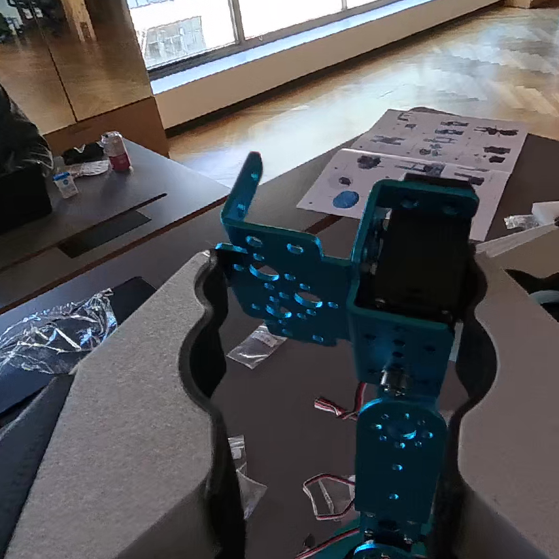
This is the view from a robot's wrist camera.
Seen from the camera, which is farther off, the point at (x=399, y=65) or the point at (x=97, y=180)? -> the point at (x=399, y=65)
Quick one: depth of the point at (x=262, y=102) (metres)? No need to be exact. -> 4.3 meters
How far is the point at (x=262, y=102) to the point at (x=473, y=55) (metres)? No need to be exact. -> 2.0 meters
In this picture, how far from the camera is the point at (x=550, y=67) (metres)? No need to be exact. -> 4.2 meters
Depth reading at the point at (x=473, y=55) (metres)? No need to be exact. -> 4.6 meters
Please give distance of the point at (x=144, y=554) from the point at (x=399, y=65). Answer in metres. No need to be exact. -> 5.1 meters
